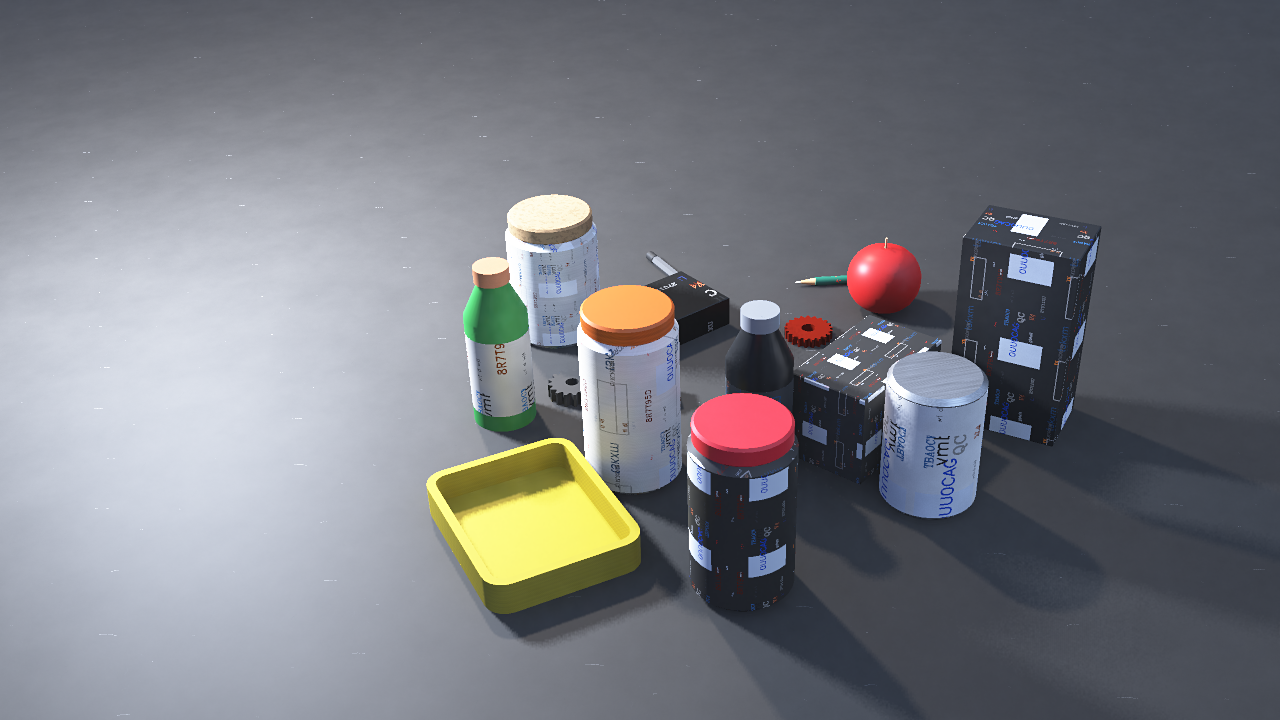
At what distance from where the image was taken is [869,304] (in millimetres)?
1300

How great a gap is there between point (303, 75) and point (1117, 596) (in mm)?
1379

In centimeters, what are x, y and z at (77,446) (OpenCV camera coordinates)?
(-47.8, 7.3, 117.8)

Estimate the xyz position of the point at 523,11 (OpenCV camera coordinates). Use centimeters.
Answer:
(-18.1, -54.1, 215.4)

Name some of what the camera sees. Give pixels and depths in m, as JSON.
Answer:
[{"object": "box", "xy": [1025, 316], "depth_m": 1.085}, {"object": "bottle", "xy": [498, 349], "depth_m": 1.133}]

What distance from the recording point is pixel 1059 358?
3.570 ft

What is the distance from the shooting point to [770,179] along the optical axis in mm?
1593

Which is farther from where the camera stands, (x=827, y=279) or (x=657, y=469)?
(x=827, y=279)

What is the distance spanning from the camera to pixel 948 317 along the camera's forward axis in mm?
1313

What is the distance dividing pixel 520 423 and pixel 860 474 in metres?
0.290

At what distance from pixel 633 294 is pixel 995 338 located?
0.295 metres

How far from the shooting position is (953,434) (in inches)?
39.76

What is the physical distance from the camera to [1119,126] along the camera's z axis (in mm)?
1690

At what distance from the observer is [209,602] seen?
100.3 centimetres

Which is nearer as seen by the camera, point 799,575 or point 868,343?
point 799,575

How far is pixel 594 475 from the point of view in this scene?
1073mm

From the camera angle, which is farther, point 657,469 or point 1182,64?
point 1182,64

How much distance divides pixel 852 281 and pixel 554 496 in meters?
0.386
